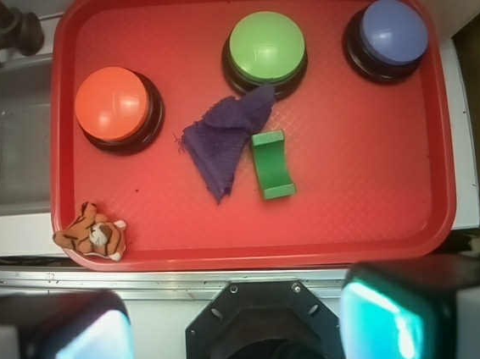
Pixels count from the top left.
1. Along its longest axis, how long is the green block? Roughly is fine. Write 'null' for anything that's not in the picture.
around 6 centimetres
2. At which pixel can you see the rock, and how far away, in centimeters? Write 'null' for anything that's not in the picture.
null
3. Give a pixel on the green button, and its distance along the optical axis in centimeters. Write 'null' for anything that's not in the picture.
(268, 46), 25 centimetres
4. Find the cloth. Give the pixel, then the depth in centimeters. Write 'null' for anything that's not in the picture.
(223, 140), 27 centimetres
